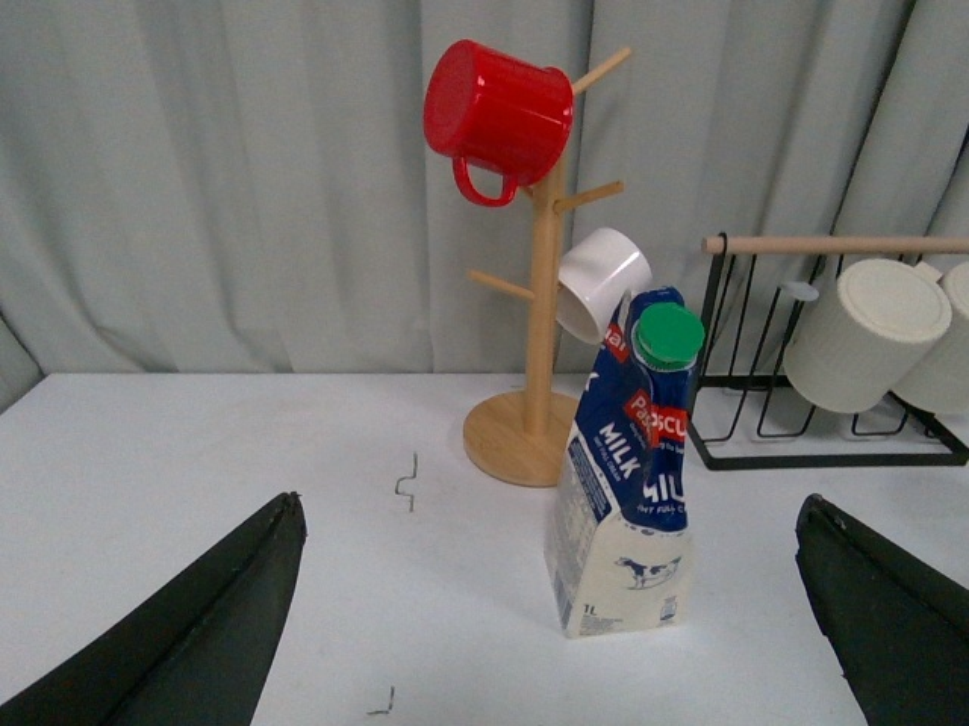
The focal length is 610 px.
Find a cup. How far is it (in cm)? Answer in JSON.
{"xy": [495, 109], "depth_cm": 34.3}
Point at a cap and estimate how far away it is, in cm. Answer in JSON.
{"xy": [668, 339], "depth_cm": 27.3}
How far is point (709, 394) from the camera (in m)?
0.593
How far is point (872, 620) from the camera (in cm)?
8.3
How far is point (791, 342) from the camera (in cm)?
47.7
